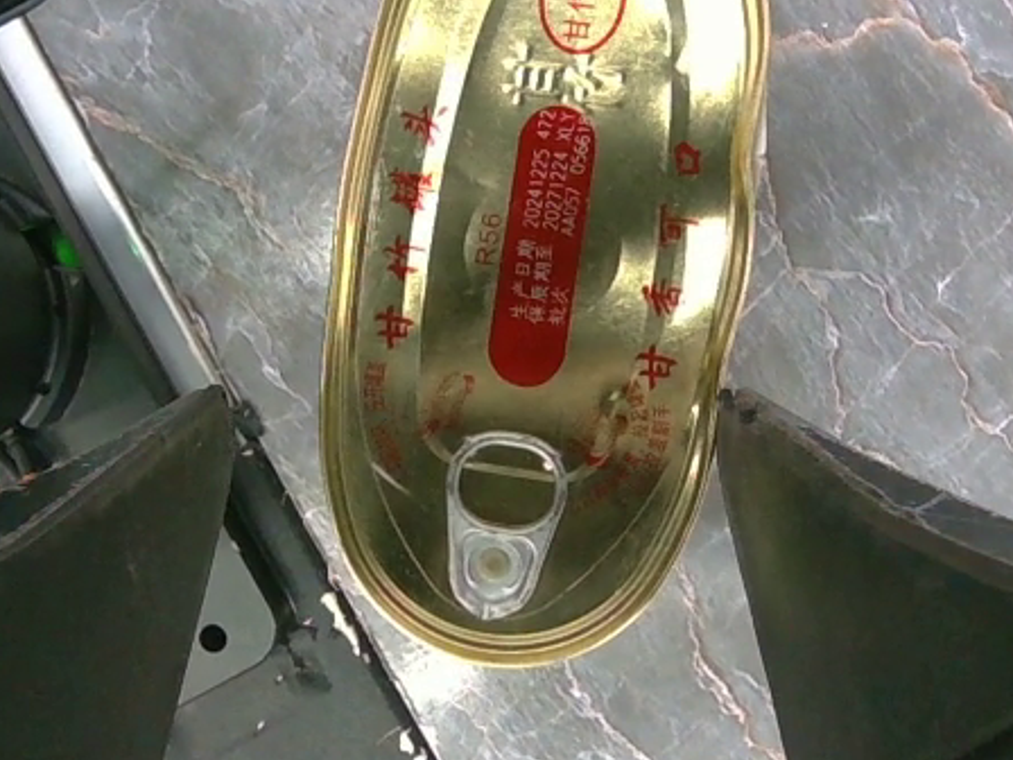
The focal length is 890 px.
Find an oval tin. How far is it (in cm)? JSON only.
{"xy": [543, 220], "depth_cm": 15.7}
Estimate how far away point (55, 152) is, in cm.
20.1
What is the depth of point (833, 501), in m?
0.102
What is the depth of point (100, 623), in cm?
9.9
